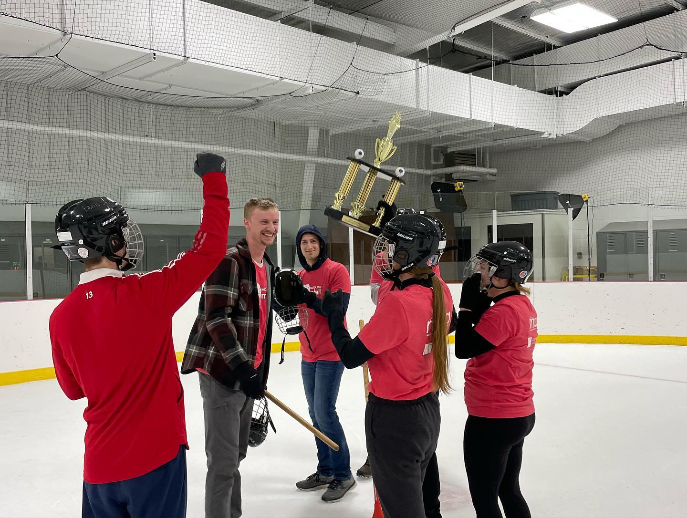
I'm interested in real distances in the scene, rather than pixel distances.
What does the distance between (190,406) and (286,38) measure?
4.64m

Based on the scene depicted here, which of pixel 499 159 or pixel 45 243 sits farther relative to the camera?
pixel 499 159

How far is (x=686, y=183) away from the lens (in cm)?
1052

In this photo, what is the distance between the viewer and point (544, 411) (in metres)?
4.71

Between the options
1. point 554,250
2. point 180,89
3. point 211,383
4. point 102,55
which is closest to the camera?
point 211,383

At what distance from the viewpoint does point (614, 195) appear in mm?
11438

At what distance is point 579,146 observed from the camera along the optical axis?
1213 cm

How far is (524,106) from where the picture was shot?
406 inches

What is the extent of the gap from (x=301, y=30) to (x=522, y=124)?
4.73 m

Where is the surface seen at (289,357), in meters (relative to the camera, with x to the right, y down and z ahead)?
(-0.70, 1.27, 7.50)

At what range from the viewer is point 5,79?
295 inches

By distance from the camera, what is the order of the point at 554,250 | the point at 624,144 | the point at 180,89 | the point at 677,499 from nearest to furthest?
the point at 677,499 → the point at 180,89 → the point at 554,250 → the point at 624,144

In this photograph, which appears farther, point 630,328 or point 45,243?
point 630,328

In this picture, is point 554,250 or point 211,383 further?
point 554,250

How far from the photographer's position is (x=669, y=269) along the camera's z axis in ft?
27.8

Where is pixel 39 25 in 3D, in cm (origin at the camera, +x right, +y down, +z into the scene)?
(-280, -215, 538)

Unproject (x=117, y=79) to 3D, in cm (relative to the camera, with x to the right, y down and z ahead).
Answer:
(-280, -223, 723)

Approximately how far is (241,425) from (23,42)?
17.3ft

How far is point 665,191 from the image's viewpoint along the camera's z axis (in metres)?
10.6

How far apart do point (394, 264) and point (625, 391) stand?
177 inches

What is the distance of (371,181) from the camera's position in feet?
8.38

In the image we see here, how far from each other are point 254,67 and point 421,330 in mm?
5827

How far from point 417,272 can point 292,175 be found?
27.3 feet
